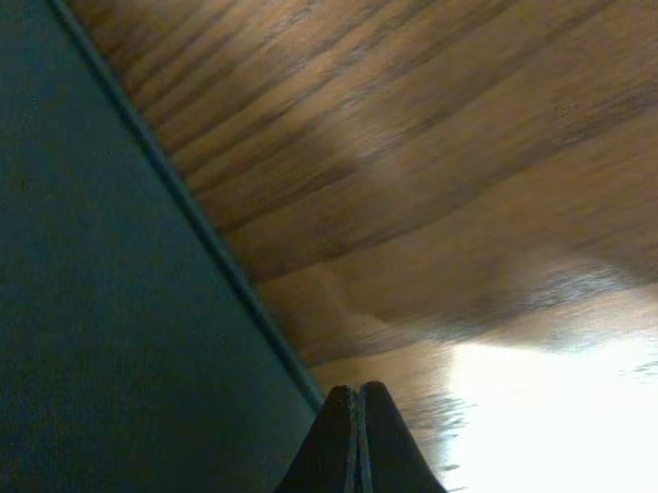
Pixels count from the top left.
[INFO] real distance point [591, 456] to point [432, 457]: 0.036 m
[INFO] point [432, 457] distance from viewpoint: 0.117 m
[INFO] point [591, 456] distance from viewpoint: 0.100 m
